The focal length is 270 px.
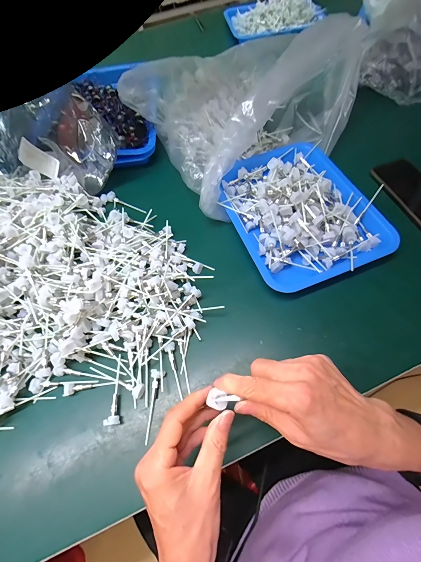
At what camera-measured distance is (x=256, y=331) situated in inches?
15.17

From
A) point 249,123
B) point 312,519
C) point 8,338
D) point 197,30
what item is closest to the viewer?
point 312,519

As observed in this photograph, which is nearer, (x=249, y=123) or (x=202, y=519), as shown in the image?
(x=202, y=519)

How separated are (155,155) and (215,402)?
0.530 metres

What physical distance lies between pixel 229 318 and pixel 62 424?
0.858ft

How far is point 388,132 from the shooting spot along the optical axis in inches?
26.87

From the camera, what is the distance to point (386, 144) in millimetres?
708

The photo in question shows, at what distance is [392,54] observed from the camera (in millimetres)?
611

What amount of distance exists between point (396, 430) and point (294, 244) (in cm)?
27.2

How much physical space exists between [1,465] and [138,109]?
2.130 ft

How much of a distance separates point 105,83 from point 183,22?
0.494m

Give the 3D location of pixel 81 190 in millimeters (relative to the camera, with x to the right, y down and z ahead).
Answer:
(-259, -181, 531)

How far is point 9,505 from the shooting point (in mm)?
307

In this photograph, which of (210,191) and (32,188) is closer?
(210,191)

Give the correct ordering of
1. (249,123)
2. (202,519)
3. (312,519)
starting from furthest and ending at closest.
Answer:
(249,123)
(312,519)
(202,519)

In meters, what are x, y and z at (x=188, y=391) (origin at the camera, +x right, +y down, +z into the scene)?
(-0.029, 0.145, 0.348)

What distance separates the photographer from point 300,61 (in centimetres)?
44.5

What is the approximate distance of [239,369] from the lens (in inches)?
14.04

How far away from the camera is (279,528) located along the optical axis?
32.3cm

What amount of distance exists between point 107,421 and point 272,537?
0.243 meters

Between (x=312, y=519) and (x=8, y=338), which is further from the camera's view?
(x=8, y=338)

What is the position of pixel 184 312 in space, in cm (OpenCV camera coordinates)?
(-3.7, 4.5, 38.6)

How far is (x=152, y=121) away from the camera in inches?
22.01
